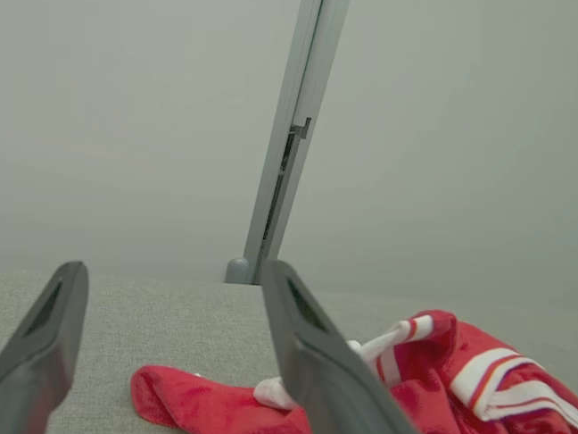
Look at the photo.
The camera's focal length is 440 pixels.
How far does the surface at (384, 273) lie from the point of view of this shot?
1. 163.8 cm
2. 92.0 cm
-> 2.
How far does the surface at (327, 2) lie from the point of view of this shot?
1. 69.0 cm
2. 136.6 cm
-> 1.
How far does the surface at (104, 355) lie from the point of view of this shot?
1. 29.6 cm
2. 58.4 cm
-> 1.
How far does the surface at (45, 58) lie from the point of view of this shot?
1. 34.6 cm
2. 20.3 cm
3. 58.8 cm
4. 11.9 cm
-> 3.
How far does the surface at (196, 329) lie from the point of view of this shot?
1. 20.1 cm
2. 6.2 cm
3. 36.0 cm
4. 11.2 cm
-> 3.
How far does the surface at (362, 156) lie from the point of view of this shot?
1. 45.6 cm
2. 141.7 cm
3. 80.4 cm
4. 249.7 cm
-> 3.
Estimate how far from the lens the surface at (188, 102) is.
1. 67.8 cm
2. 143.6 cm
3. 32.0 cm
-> 1.
